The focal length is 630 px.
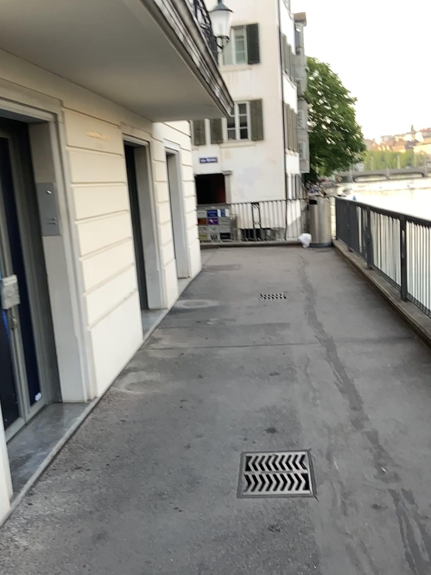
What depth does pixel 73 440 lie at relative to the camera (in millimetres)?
4105

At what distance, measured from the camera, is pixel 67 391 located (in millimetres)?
4784

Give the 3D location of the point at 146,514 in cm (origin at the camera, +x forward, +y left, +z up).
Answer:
(313, 35, -114)

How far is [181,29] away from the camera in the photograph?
3.63 m

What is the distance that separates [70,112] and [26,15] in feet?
5.80

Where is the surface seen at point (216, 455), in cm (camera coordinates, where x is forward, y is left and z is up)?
(378, -1, -102)

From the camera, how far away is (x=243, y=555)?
2.73m

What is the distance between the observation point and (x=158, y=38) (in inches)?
138

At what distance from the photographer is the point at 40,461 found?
149 inches

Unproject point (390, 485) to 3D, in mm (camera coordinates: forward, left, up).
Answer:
(3241, -919, -1038)

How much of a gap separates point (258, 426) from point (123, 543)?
1514 mm

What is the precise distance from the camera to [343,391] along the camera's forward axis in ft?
15.4

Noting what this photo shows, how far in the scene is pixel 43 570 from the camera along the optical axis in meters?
2.71

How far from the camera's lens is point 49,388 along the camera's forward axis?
186 inches

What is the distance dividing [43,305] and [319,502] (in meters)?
2.58
